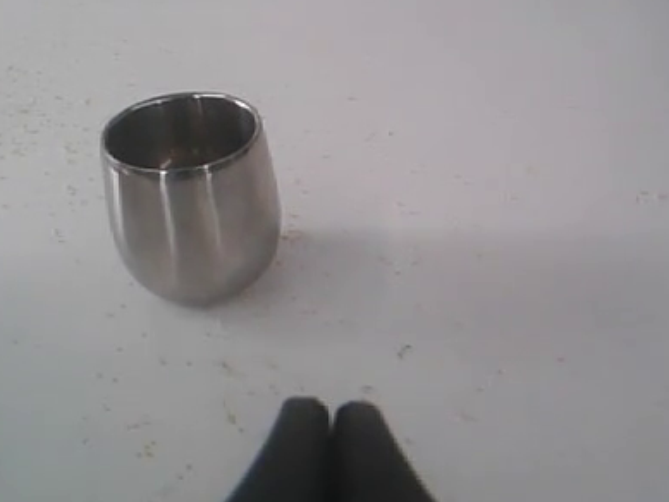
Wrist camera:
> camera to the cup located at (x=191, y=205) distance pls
0.353 m
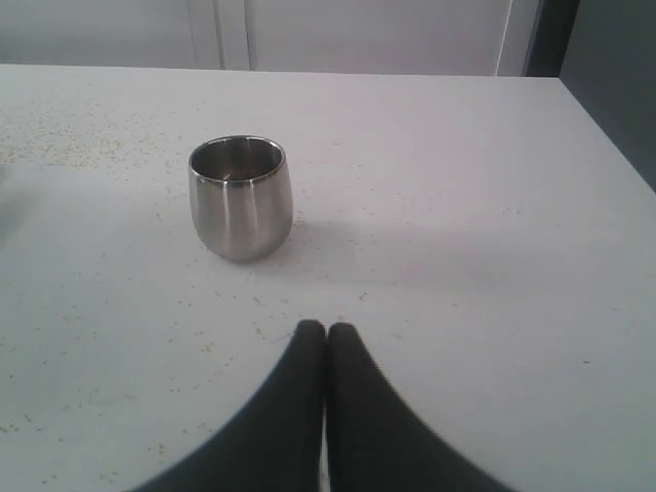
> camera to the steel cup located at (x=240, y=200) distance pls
0.352 m
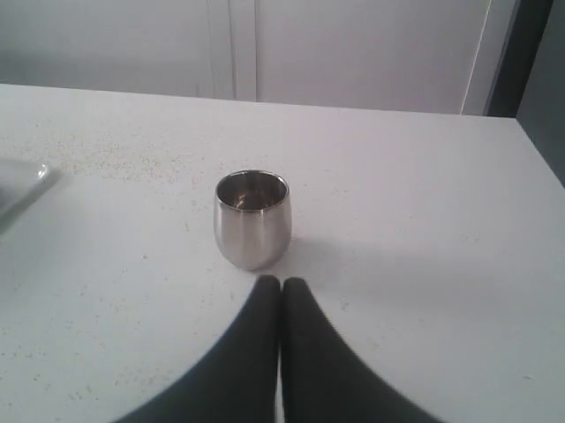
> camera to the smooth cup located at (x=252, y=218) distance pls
0.386 m
